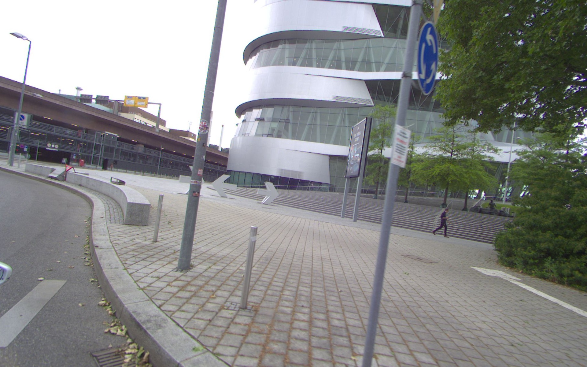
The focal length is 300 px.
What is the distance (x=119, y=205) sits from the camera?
9881 mm

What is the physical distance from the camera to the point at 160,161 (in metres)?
79.4

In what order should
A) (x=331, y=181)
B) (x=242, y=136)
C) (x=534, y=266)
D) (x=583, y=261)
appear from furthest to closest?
1. (x=242, y=136)
2. (x=331, y=181)
3. (x=534, y=266)
4. (x=583, y=261)

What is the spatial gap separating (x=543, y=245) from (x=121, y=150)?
251ft

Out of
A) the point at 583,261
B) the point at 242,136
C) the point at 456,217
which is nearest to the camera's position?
the point at 583,261

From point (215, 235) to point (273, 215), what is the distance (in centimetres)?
681

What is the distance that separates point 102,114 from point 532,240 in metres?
74.1

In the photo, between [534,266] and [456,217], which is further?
[456,217]

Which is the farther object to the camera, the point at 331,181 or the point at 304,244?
the point at 331,181

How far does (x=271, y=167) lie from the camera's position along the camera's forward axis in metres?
64.0

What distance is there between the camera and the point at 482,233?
21.7 m

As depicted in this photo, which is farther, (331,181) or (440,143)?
(331,181)

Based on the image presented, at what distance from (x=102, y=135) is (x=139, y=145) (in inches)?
650

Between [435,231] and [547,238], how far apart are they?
11.2 m

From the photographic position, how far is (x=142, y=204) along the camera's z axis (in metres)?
7.34

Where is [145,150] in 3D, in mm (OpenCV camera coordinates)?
(-36587, -9782, 74223)

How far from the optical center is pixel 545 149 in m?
30.7

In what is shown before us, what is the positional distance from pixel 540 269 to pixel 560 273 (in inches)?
17.4

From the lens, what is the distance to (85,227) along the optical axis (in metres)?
7.05

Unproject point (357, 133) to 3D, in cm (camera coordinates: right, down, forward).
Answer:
(425, -380, 2060)

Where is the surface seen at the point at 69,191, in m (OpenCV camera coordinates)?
(-9.96, 0.01, 13.34)

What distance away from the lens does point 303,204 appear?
97.5 ft

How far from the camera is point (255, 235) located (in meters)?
8.45
